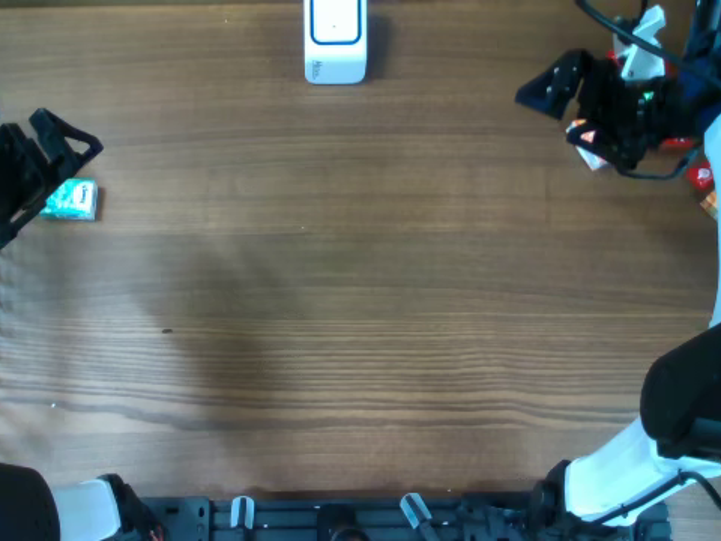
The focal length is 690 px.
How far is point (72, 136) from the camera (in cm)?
66.4
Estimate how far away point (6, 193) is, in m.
0.607
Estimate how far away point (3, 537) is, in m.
0.418
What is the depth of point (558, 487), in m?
0.702
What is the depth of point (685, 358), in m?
0.469
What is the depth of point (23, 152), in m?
0.610
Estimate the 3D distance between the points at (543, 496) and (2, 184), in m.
0.603
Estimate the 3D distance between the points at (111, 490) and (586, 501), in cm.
45.9
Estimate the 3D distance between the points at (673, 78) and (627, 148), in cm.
8.3
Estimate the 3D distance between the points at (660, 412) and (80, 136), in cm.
55.8
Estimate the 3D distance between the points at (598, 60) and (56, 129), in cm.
51.3
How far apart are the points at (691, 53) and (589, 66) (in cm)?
9.0
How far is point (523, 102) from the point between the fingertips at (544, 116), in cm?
5.8
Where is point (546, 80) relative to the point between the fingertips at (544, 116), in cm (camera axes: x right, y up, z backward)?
-1.9, 2.4, 5.8
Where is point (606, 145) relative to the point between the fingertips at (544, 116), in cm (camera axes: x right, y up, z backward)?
3.6, -4.5, 7.2
